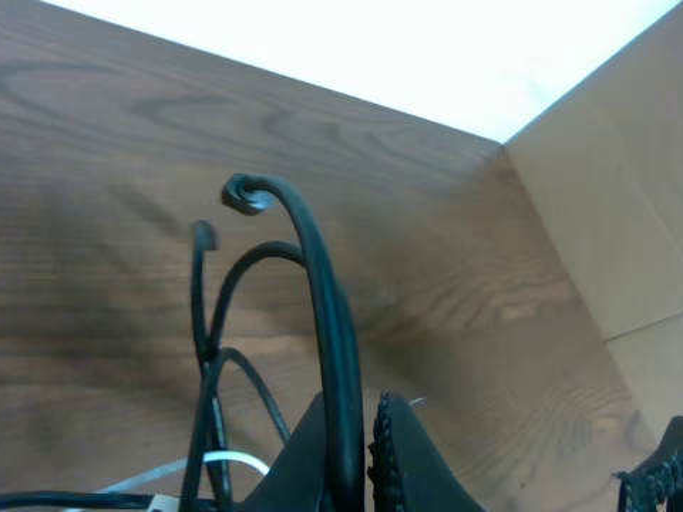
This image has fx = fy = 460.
Along the viewing direction, how far away is the spot at pixel (231, 404) (mm)?
Answer:
About 339 millimeters.
What's farther from the viewpoint: the spot at pixel (663, 135) or the spot at pixel (103, 455)?
Answer:
The spot at pixel (663, 135).
I need to know which of the spot at pixel (253, 97) and the spot at pixel (44, 380) is farther from the camera.
Answer:
The spot at pixel (253, 97).
How much distance lies between the spot at pixel (663, 135) and the spot at pixel (467, 195), point to point (mm)?
Answer:
About 328 millimeters.
